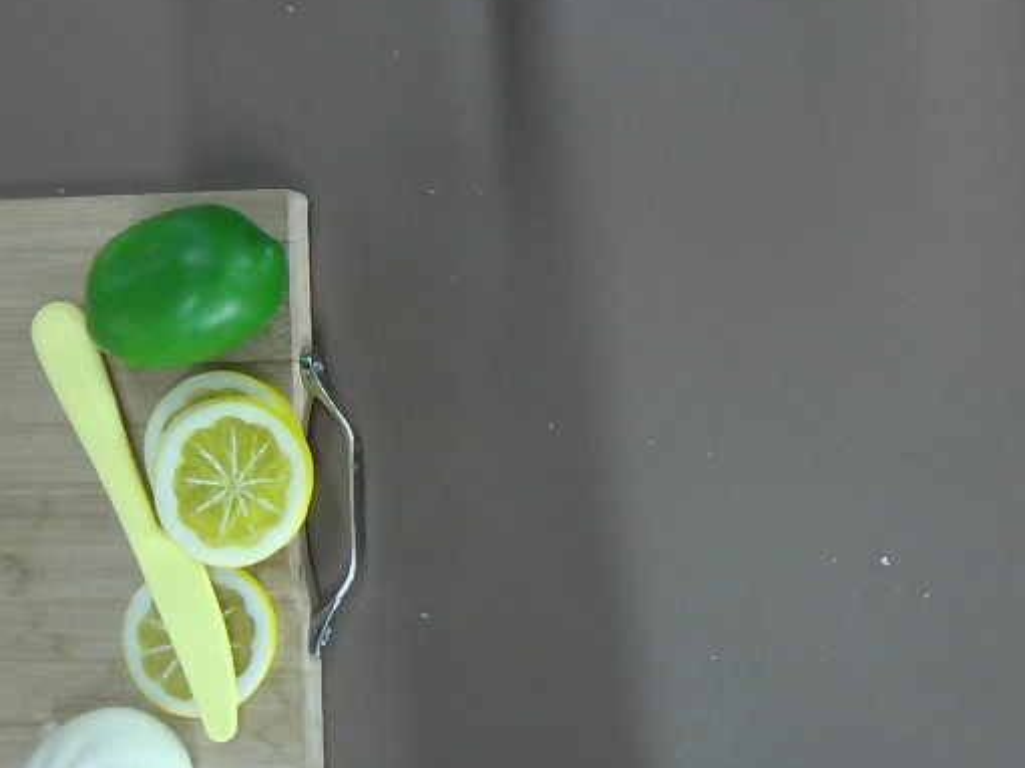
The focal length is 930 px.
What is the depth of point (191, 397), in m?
0.34
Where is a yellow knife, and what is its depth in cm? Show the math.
Location: (181, 588)
Endpoints: (50, 304), (236, 718)
Size in the image = √((236 - 50)² + (718 - 304)²) = 454 px
Real size ≈ 16.8 cm
Depth = focal length · real size / size in the image = 930 · 16.8 / 454 = 34.4 cm
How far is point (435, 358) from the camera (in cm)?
36.0
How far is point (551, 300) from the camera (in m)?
0.36
